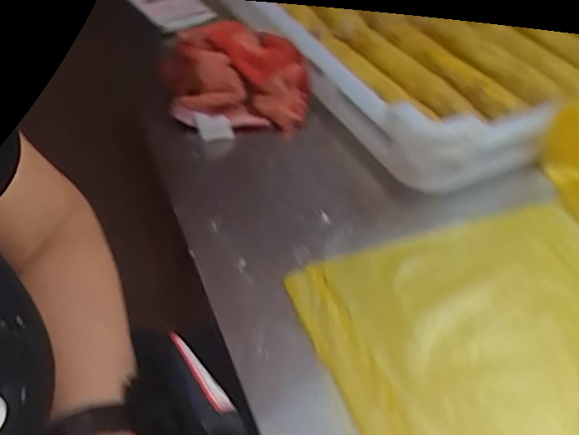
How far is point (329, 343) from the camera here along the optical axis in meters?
0.414

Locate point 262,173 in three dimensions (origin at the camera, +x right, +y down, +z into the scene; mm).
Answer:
(-24, -39, 535)

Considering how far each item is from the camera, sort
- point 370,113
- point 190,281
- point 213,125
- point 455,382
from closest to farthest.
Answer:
point 455,382 → point 190,281 → point 370,113 → point 213,125

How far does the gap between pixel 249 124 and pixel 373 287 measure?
216 millimetres

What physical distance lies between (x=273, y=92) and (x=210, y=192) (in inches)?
4.88

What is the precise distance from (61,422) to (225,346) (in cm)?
15.2

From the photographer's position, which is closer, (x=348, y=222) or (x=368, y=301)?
(x=368, y=301)

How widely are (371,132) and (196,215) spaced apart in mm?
168

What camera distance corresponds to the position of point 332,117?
57.5 centimetres

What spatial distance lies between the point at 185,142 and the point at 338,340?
0.817 feet

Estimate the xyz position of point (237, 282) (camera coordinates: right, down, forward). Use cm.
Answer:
(-4.0, 5.0, 45.8)

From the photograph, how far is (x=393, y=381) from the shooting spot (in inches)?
15.40

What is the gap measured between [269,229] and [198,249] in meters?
0.060

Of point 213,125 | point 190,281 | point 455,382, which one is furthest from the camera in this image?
point 213,125

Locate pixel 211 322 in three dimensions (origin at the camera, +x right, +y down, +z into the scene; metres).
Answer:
(-0.057, 0.076, 0.438)

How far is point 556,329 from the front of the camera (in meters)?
0.420

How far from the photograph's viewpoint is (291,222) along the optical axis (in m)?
0.494

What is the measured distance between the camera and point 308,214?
1.643ft

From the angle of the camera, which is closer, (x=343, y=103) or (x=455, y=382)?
(x=455, y=382)

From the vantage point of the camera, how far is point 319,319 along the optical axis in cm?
42.7

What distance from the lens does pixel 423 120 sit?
18.49 inches

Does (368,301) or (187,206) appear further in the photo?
(187,206)

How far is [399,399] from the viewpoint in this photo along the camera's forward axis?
1.256 ft
